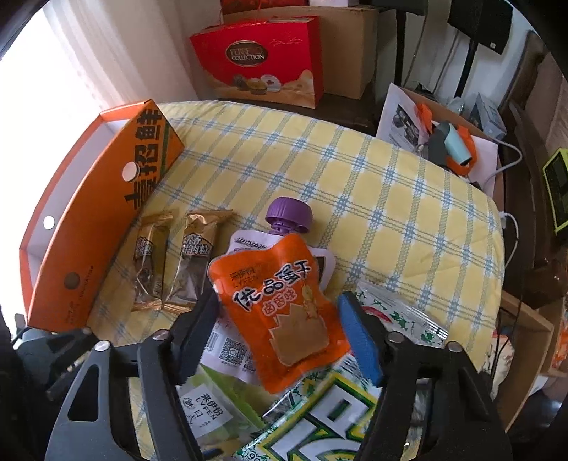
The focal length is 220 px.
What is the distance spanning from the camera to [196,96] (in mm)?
449

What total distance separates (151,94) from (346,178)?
46.9 centimetres

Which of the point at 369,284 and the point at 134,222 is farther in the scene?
the point at 134,222

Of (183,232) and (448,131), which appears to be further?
(448,131)

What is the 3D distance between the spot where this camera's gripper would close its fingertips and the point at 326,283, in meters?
0.030

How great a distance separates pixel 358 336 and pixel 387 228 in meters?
0.099

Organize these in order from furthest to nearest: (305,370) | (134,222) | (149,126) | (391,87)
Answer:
(391,87) > (134,222) > (149,126) > (305,370)

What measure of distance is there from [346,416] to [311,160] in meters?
0.195

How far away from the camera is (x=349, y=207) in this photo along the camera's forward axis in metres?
0.163

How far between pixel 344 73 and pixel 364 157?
41.6cm

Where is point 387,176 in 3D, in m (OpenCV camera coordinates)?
(0.095, -0.051, 0.168)

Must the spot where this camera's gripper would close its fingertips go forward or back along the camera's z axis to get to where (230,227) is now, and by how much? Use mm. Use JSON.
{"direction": "forward", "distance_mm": 42}

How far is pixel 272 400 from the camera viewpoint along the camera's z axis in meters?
0.115

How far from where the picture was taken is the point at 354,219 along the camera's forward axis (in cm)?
15.9

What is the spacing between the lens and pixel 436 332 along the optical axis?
10.6 cm

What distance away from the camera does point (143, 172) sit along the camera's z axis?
7.01 inches

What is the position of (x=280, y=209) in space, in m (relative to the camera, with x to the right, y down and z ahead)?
(0.001, -0.017, 0.140)

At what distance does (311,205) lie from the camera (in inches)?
6.64

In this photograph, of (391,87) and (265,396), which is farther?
(391,87)

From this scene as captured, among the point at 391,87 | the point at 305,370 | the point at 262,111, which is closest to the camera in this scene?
the point at 305,370

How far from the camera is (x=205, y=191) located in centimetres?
19.1

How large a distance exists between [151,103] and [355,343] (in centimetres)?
23.8

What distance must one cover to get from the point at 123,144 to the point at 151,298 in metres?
0.134

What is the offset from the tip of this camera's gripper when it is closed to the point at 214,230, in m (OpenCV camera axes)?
(-0.049, -0.040, 0.027)

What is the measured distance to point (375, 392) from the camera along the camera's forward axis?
8.7 cm

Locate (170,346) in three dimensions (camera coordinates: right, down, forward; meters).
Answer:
(-0.040, 0.041, 0.065)

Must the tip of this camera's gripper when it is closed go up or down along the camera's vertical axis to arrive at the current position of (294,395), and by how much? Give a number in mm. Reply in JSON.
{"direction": "down", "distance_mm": 59}
